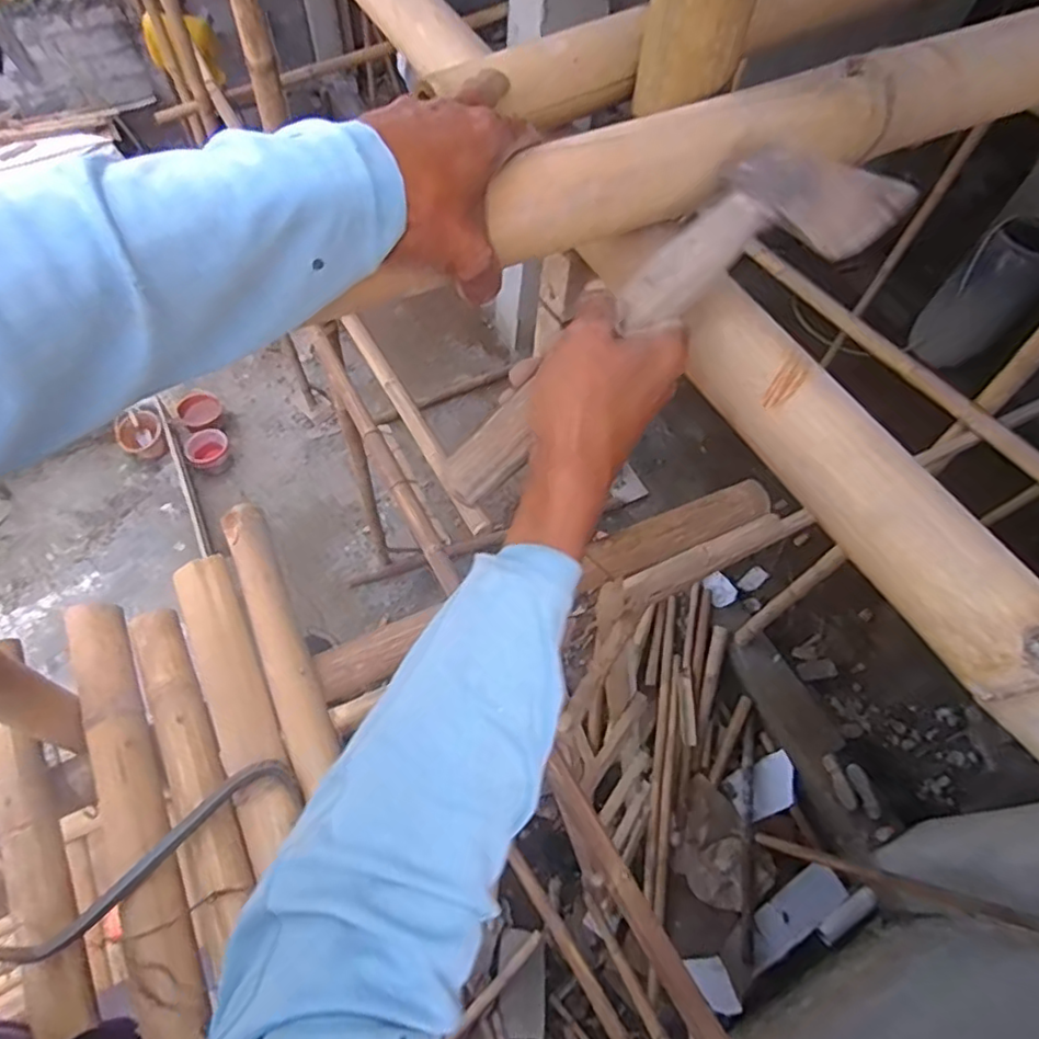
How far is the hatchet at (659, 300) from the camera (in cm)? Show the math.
Edges: (440, 474), (893, 177)
Real size ≈ 29.6 cm
Size in the image = √((893 − 440)² + (474 − 177)²) = 542 px
Focal length ≈ 670 px
Distance = focal length × real size / size in the image = 670 × 29.6 / 542 = 36.6 cm
